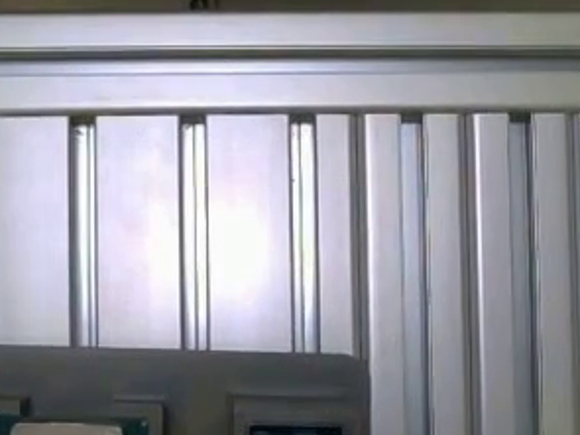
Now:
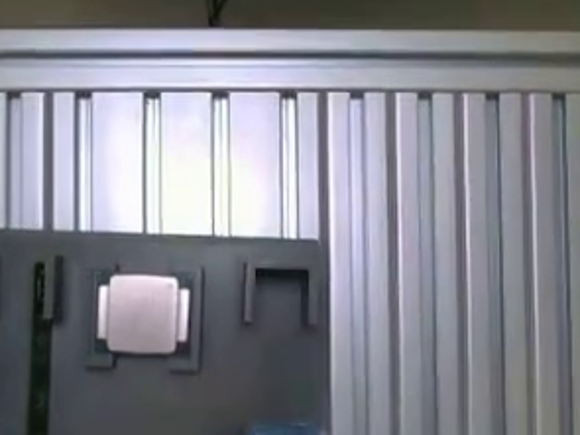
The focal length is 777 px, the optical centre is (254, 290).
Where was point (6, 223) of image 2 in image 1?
out of view
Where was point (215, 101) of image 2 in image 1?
[185, 128]
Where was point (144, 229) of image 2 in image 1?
[79, 336]
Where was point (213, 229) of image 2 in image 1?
[184, 331]
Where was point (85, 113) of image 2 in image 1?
out of view
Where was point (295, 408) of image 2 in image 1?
out of view
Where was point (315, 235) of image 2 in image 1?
[347, 341]
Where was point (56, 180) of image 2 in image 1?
out of view
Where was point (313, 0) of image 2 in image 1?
out of view
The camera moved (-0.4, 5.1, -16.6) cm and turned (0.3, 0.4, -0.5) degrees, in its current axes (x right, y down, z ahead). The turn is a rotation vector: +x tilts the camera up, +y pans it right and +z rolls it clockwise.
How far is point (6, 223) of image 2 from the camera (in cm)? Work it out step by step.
Same point in image 1: out of view, so can't triangulate
Depth ≈ 43.8 cm
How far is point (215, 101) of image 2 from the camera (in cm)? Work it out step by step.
Same point in image 1: (185, 128)
Lens distortion: small
Corrected for the turn = (185, 128) rotated by (-0.3, -0.4, 0.5) degrees = (181, 132)
Parallax in x = 181 - 215 = -34 px
Pixels from centre = 181 - 254 = -73 px
Depth = (focal length × move right - pixels from centre × move ahead) / parallax = (777 × (-0.4) - (-73) × (-16.6)) / (-34) = (-310.8 - 1211.8) / (-34) = -1522.6 / (-34) = 44.8 cm
